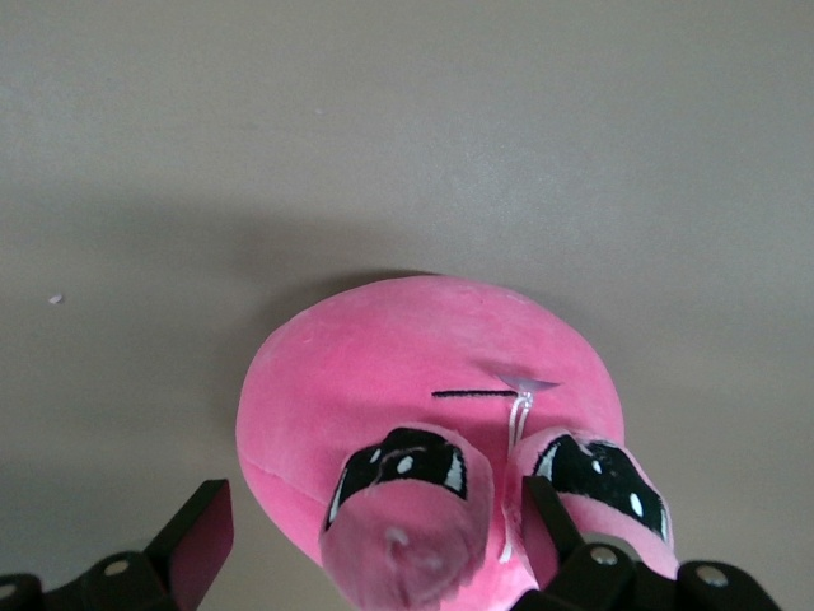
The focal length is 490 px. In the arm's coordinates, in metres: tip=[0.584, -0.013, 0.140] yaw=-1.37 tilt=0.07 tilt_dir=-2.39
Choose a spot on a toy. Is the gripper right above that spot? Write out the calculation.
Toy: pixel (402, 404)
Going straight down, the gripper lands at: (377, 486)
Gap right in the picture ~ 0.009 m
Gap up in the picture ~ 0.021 m
Picture right, in the arm's axes = (cos(yaw), sin(yaw)) = (cos(-1.37), sin(-1.37)) = (0.199, -0.980)
Picture up, in the arm's axes = (-sin(yaw), cos(yaw)) = (0.980, 0.199)
Move = gap right * picture right + gap up * picture up = 0.009 * (0.199, -0.980) + 0.021 * (0.980, 0.199) = (0.022, -0.005) m
Target = tip + move = (0.584, -0.013) + (0.022, -0.005) = (0.606, -0.018) m
Length of the move = sqrt(0.022**2 + (-0.005)**2) = 0.023 m
Lined up (within 0.02 m)? 0.023 >= 0.02, so no
